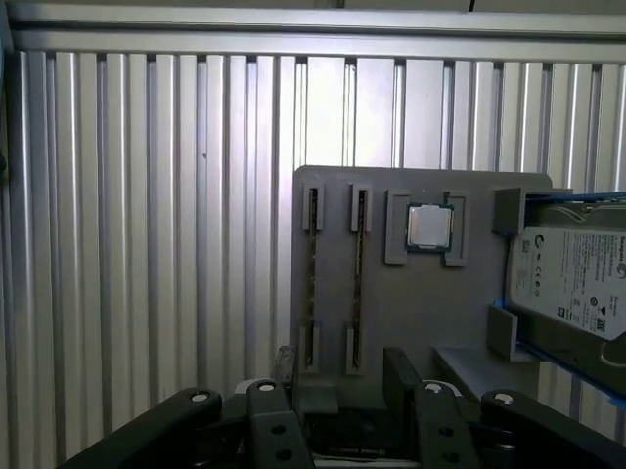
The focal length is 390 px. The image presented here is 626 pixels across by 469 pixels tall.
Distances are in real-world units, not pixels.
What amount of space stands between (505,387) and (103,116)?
393mm

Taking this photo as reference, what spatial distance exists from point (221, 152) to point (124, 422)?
9.31 inches

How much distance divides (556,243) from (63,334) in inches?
14.85

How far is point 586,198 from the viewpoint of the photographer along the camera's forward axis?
222mm

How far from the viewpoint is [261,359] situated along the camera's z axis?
31.6cm

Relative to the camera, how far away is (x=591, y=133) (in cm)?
30.7

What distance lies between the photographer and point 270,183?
1.009ft

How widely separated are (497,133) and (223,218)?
0.229 metres

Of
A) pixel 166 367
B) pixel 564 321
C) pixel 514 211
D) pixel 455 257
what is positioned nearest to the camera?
pixel 564 321

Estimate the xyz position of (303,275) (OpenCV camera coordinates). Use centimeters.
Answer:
(-0.8, 2.9, 30.7)

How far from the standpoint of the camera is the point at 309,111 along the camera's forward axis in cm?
30.5

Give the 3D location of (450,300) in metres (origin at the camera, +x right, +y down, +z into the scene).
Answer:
(0.109, 0.049, 0.308)

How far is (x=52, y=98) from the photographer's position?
1.000 feet

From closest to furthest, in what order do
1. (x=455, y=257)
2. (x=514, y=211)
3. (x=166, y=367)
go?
(x=514, y=211) < (x=455, y=257) < (x=166, y=367)

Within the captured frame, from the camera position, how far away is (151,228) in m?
0.311

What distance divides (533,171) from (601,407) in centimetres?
20.9

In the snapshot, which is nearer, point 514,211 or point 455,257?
point 514,211

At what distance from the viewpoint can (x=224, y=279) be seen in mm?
314

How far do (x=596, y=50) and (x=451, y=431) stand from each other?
1.138 feet

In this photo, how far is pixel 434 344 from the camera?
311 mm

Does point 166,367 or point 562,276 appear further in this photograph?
point 166,367

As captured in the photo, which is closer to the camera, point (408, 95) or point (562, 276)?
point (562, 276)

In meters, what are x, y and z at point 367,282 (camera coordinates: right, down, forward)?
(0.043, 0.035, 0.307)
